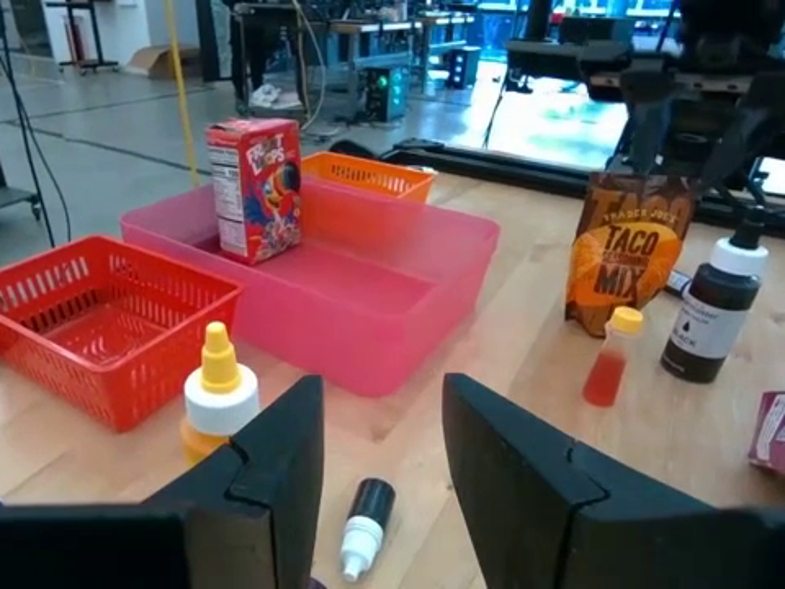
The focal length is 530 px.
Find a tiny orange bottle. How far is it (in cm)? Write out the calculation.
Location: (223, 408)
Edge pixels: (186, 391), (257, 399)
Size in the image = √((257 − 186)² + (399 − 391)²) = 71 px
Actual size ≈ 2.6 cm
Depth = focal length × actual size ÷ size in the image = 530 × 2.6 ÷ 71 = 19.4 cm
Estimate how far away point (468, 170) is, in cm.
75.4
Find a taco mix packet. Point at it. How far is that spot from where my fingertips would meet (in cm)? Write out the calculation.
Where the fingertips would meet: at (380, 392), depth ≈ 11.0 cm
Taco mix packet: at (638, 211), depth ≈ 37.1 cm
Forward = object depth − fingertip depth = 37.1 − 11.0 = 26.1 cm
Right of the fingertips ≈ 20.7 cm
Down from the fingertips ≈ -8.1 cm
Distance = √(forward² + right² + down²) = √(26.1² + 20.7² + (-8.1)²) = 34.3 cm
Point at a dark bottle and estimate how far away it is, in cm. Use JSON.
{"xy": [722, 293], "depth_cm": 32.7}
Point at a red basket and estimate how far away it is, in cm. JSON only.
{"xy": [92, 313], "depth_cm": 40.3}
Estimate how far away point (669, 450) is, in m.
0.302
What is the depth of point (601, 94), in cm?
42.2
